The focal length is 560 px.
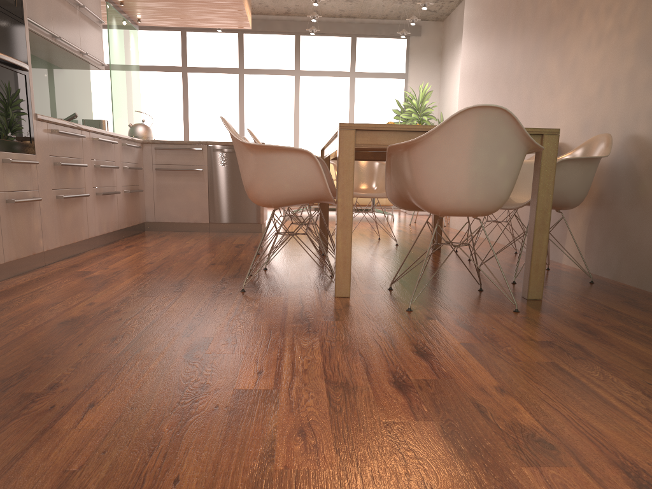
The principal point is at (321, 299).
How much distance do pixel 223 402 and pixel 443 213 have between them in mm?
1455

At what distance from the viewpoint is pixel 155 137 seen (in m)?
10.4

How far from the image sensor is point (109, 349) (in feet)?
6.03

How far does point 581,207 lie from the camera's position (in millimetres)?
3777

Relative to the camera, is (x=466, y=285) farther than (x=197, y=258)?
No

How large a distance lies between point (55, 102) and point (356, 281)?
12.3 feet

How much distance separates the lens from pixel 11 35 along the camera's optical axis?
3.00 meters

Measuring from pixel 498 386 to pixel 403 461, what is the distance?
551 mm

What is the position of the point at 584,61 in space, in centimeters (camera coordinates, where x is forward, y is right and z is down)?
(376, 176, -159)

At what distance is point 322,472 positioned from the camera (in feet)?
3.61

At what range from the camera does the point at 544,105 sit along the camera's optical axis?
4361 mm

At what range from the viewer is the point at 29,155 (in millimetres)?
3215

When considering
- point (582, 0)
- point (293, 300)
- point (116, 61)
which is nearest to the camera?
point (293, 300)

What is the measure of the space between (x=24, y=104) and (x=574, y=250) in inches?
140

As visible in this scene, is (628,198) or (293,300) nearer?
(293,300)

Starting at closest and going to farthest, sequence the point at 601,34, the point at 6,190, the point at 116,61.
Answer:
1. the point at 6,190
2. the point at 601,34
3. the point at 116,61

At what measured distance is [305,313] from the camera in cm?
239

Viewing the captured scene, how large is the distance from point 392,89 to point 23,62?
8.34m

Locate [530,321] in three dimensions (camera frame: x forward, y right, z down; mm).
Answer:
(2339, 866, 92)

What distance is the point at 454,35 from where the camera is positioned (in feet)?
31.0

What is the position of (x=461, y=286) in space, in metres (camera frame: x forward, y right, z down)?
(3.07, 0.76, -0.07)

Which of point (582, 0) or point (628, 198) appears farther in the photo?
point (582, 0)

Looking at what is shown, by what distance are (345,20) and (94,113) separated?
16.0ft
